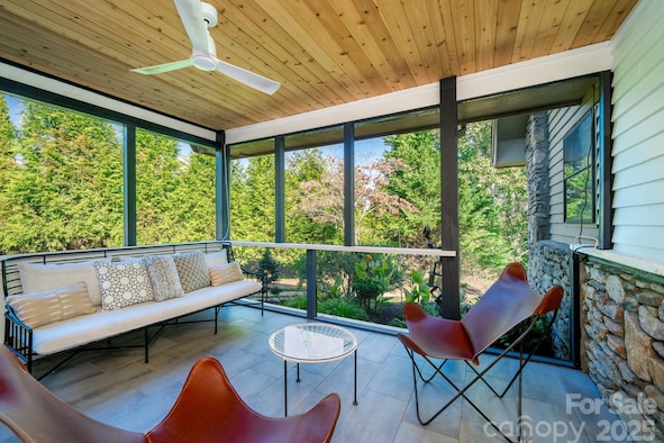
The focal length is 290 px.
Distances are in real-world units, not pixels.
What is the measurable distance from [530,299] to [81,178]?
496 cm

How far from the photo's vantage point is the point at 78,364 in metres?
2.61

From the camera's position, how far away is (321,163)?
4616 mm

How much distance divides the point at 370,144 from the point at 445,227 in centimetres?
168

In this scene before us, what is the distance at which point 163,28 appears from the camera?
2247 millimetres

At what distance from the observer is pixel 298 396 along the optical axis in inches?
87.5

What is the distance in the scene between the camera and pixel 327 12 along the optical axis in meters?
2.11

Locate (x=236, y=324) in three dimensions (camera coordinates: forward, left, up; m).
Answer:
(3.71, 1.23, -1.31)

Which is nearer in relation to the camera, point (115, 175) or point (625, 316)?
point (625, 316)

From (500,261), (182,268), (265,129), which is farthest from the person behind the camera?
(500,261)

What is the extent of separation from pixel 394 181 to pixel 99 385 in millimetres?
4248

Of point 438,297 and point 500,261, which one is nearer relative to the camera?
point 438,297

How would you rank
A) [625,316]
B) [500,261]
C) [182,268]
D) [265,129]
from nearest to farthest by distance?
[625,316], [182,268], [265,129], [500,261]

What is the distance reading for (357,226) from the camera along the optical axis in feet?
13.4

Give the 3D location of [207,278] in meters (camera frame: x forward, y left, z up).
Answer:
(3.65, 1.58, -0.72)

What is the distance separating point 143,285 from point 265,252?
1.77m

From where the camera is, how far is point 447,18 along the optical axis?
219 centimetres

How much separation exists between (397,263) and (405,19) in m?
2.55

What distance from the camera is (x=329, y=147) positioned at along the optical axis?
14.7ft

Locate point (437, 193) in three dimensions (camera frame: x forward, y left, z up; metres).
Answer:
(4.64, -1.64, 0.43)

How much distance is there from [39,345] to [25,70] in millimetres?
2644

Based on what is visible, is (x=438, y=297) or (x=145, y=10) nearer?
(x=145, y=10)

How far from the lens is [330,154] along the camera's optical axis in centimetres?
450
